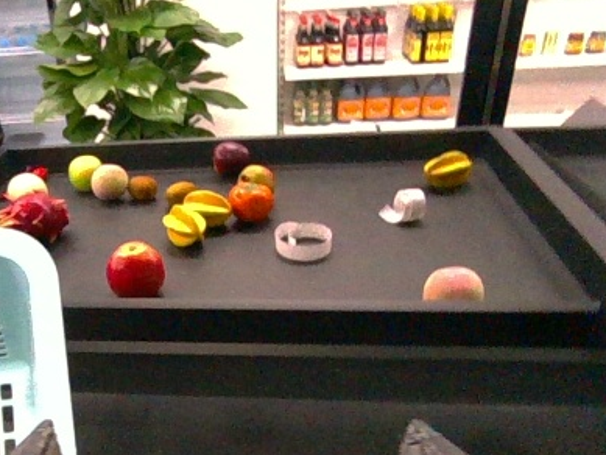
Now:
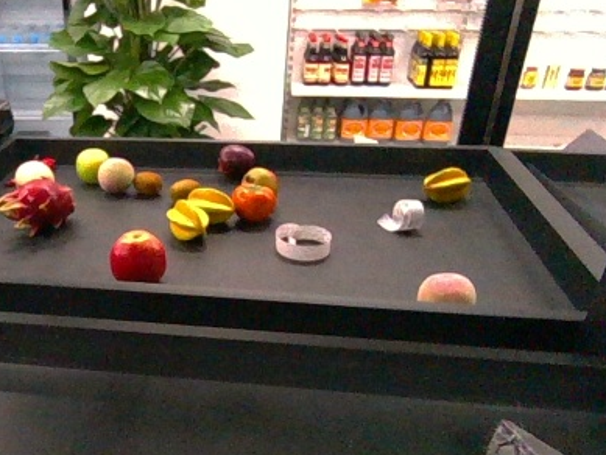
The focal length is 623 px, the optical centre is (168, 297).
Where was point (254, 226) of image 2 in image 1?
[253, 227]
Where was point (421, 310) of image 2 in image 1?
[427, 311]
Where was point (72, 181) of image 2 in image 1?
[66, 190]
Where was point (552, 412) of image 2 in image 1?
[568, 410]
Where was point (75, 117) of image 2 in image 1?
[68, 119]
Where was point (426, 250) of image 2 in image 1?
[430, 241]
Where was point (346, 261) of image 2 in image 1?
[348, 258]
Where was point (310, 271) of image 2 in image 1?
[312, 273]
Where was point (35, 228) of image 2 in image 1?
hidden
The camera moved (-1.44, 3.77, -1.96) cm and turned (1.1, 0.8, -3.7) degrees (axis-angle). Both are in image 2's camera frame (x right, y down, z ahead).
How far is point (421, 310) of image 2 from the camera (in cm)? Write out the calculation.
Match in image 1: (427, 311)
Lens distortion: small
Without the rotation = (427, 311) rotated by (-1.1, -0.8, 3.7) degrees = (415, 339)
Shift in y = 339 - 310 = 29 px
Pixels from centre = 339 - 297 = 42 px
Depth = (focal length * move down - pixels from centre * move ahead) / shift = (623 * 3.77 - 42 * (-1.96)) / 29 = (2348.71 - (-82.32)) / 29 = 2431.03 / 29 = 83.8 cm
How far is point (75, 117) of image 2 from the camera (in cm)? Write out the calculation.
Match in image 1: (68, 119)
Lens distortion: small
Without the rotation = (68, 119) rotated by (-1.1, -0.8, 3.7) degrees = (71, 125)
Shift in y = 125 - 117 = 8 px, too small to triangulate
Depth: about 234.0 cm
